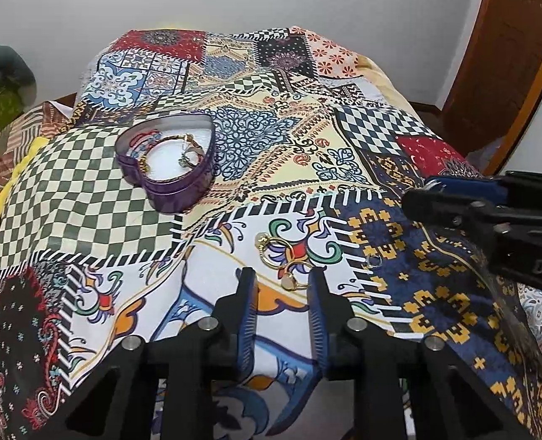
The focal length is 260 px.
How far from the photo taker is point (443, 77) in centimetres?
153.3

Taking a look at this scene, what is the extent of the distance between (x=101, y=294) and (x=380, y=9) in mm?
1805

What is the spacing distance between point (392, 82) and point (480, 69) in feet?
2.454

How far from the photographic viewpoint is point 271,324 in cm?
11.6

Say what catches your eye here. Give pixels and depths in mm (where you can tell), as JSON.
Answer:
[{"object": "small silver ring", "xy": [373, 261]}, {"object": "wooden door", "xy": [508, 46]}, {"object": "purple heart-shaped tin", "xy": [169, 158], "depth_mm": 212}, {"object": "gold ring", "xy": [292, 283]}]

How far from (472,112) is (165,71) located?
79.34 inches

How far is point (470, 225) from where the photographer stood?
0.089m

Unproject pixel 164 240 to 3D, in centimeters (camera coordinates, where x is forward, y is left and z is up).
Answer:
(18.4, 8.2, -1.6)

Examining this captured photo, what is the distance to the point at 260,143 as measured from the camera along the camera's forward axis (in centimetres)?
25.2

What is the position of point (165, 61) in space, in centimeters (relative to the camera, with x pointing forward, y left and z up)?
(45.3, 23.8, 34.5)

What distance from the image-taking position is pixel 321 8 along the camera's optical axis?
1.057 m

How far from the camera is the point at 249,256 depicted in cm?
14.6

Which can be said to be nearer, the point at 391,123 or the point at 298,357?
the point at 298,357

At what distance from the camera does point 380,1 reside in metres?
1.026

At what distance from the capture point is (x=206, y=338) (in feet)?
0.240

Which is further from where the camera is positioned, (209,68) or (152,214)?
(209,68)

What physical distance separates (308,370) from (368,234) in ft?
0.318

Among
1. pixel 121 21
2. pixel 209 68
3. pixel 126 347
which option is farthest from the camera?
pixel 121 21
